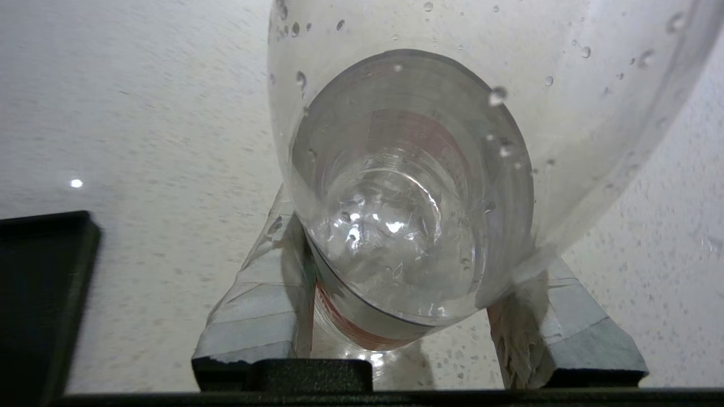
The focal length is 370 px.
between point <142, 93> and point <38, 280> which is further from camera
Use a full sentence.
Between point <142, 93> and point <38, 280>, the greater distance from the camera belongs to point <142, 93>.
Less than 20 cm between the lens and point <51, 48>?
No
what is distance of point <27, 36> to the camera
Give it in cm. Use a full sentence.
The estimated depth of point <27, 36> from the camera is 33.1 cm.
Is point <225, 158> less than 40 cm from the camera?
Yes
